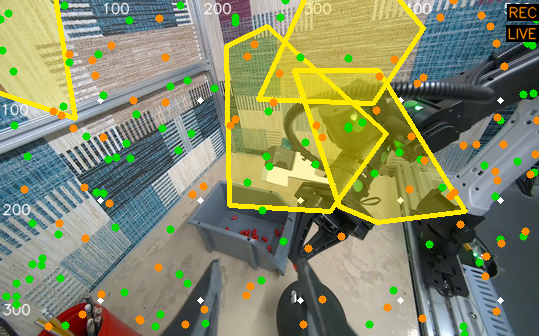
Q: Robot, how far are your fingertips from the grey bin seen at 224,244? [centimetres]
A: It's 41.3 cm.
